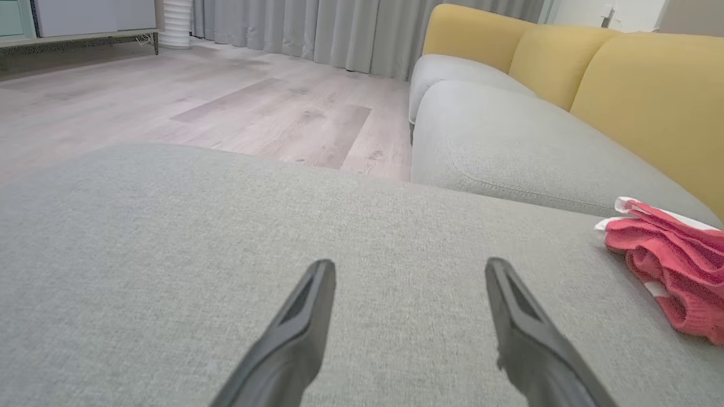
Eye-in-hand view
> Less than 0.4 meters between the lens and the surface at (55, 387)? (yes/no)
yes
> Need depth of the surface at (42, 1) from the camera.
1.859 meters
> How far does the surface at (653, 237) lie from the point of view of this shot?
0.278 meters
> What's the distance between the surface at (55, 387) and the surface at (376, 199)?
0.274 meters
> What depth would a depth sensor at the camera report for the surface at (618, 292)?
0.277 meters
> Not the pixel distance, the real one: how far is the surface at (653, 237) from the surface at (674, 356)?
0.097 meters
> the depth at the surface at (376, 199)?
0.386 meters
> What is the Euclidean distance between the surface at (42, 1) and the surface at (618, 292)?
2.446 meters
